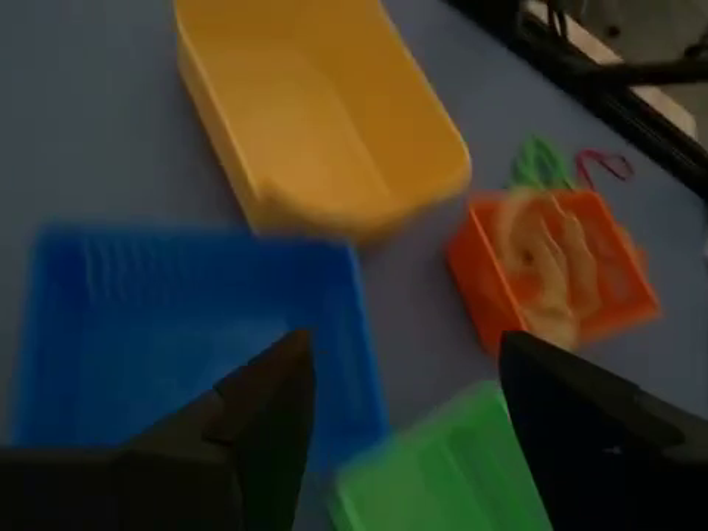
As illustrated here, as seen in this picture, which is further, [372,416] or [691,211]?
[691,211]

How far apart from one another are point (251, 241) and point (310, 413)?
0.542ft

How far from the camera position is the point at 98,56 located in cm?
33.8

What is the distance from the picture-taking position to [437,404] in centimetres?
31.8

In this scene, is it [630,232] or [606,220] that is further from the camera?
[630,232]

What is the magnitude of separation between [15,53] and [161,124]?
3.83 inches

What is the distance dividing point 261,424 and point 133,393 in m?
0.212

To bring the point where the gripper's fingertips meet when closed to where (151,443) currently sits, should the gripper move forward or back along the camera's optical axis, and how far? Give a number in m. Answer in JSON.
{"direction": "back", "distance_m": 0.051}

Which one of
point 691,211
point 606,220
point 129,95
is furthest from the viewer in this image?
point 691,211

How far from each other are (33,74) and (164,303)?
0.182m

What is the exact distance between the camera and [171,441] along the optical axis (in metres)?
0.059

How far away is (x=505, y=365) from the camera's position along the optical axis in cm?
10.3

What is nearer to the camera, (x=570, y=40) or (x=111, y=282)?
(x=111, y=282)

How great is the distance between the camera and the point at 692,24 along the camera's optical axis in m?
3.353

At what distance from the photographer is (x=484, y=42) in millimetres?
555

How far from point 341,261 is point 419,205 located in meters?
0.059

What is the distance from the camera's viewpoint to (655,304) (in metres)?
0.361

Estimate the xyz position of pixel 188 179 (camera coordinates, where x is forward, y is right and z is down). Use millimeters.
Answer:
(323, -111, -58)

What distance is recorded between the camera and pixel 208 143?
0.342 m

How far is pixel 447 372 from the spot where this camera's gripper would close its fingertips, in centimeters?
23.6

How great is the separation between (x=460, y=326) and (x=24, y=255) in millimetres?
280

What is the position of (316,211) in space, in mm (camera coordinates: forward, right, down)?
(252, -20, -28)

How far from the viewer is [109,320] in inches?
10.39

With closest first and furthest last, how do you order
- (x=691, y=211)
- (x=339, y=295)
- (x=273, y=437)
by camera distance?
(x=273, y=437)
(x=339, y=295)
(x=691, y=211)

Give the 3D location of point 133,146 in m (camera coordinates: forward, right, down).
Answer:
(0.318, -0.145, -0.078)

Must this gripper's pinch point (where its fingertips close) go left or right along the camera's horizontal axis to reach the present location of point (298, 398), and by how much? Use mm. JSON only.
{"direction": "left", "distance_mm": 24}

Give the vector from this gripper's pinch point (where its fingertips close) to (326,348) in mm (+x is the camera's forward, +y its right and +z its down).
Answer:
(175, -30, 30)
